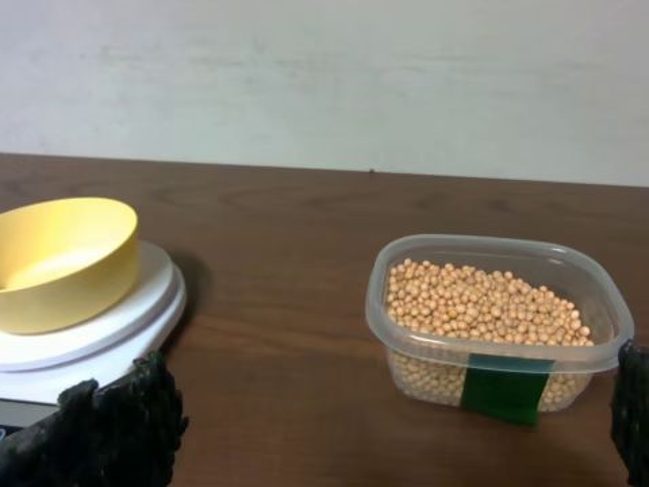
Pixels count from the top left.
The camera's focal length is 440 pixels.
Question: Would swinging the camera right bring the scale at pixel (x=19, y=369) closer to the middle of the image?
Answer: no

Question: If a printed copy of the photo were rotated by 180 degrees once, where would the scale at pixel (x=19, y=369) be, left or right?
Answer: right

